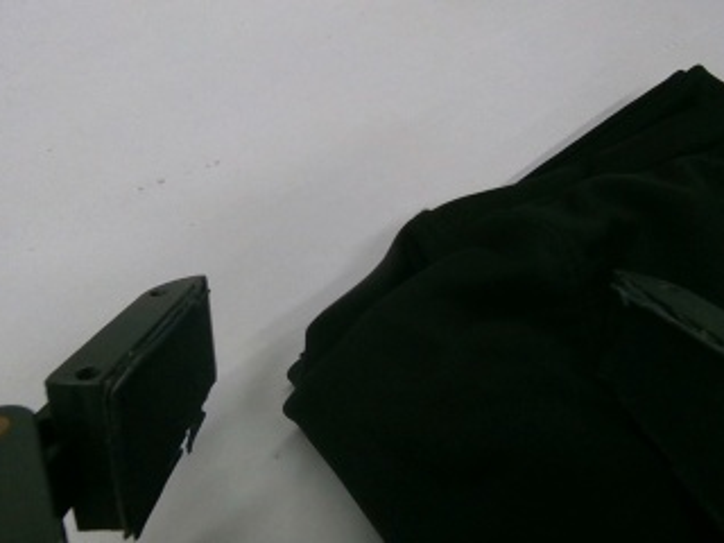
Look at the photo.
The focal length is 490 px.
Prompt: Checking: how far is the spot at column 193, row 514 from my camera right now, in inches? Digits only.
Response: 3.9

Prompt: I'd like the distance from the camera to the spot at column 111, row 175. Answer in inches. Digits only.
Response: 6.0

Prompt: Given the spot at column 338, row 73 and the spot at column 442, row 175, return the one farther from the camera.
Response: spot at column 338, row 73

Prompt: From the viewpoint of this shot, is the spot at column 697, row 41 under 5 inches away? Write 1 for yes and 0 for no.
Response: 0

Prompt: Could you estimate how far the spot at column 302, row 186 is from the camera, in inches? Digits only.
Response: 5.9

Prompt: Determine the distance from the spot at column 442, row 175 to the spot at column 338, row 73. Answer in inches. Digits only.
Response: 2.5

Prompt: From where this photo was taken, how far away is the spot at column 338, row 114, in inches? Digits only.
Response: 6.7

